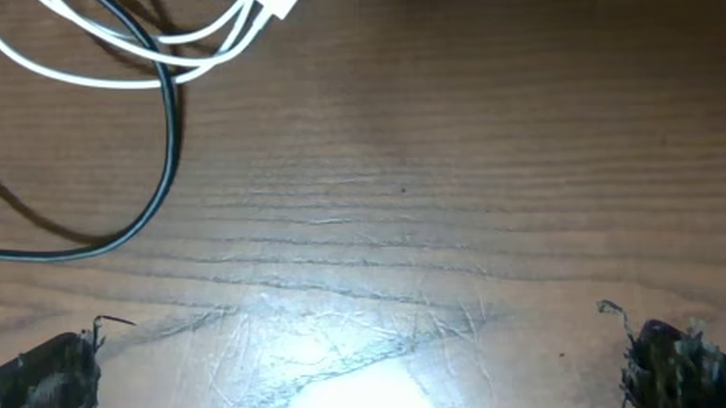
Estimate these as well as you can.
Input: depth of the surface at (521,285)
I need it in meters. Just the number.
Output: 0.218
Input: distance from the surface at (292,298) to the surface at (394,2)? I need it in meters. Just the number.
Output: 0.128
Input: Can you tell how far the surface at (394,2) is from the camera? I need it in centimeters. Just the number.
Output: 20.8
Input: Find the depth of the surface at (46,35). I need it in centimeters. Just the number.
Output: 22.1
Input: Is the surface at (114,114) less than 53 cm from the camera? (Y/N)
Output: Y
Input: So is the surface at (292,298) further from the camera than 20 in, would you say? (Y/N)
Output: N
